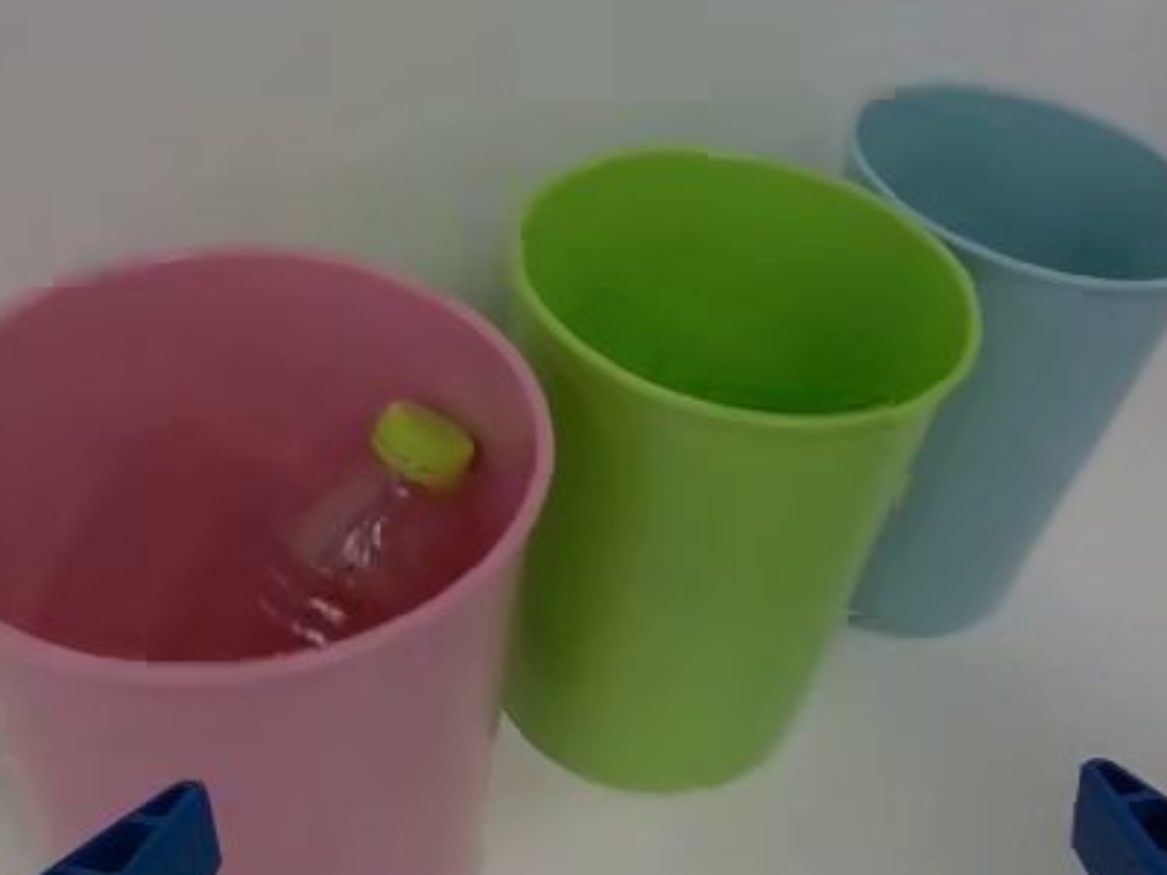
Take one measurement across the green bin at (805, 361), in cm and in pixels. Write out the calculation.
Physical span ≈ 25.4 cm
Edge pixels: (737, 772), (750, 158)
Span in pixels = √((750 − 737)² + (772 − 158)²) = 614 px
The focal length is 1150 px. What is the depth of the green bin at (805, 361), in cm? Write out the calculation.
Depth = focal length × physical span / span in pixels = 1150 × 25.4 / 614 = 47.6 cm
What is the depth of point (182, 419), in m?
0.388
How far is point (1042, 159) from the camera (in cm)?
52.8
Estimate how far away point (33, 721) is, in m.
0.269
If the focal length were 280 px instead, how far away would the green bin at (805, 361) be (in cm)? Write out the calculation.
Depth = focal length × physical span / span in pixels = 280 × 25.4 / 614 = 11.6 cm
